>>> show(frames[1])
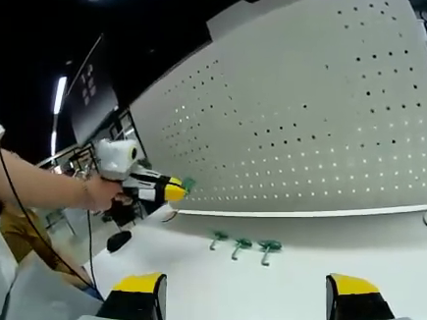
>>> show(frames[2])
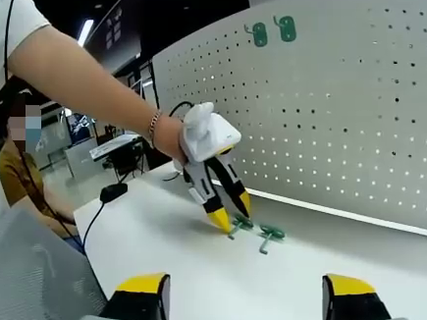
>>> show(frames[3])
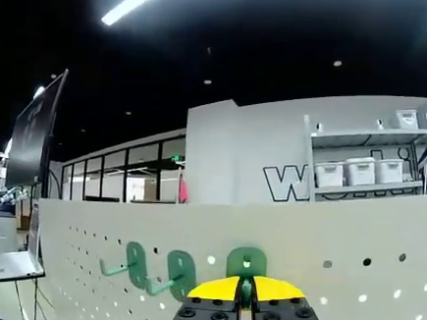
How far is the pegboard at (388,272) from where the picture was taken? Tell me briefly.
Approximately 0.079m.
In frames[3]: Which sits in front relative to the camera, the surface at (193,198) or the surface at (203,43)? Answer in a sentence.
It's the surface at (203,43).
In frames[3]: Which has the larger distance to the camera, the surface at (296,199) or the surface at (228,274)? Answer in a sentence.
The surface at (296,199) is further.
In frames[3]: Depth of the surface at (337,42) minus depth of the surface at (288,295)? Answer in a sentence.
The gap is 1.611m.
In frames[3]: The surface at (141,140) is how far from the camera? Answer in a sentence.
It's 4.297m away.
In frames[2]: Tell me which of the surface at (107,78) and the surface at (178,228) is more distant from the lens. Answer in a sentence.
I think the surface at (178,228).
